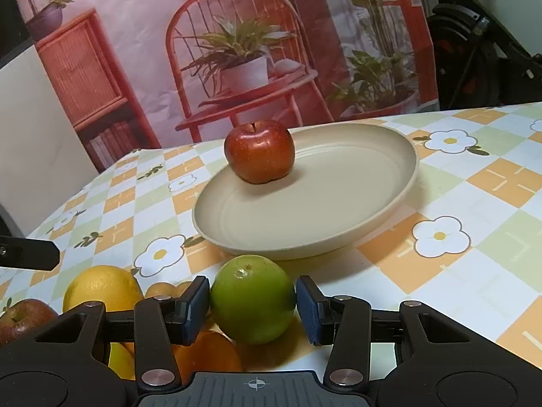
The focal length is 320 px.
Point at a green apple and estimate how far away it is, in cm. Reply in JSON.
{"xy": [253, 299], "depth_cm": 13.1}
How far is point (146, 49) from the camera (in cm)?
76.8
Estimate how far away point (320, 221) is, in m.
0.236
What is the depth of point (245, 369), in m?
0.157
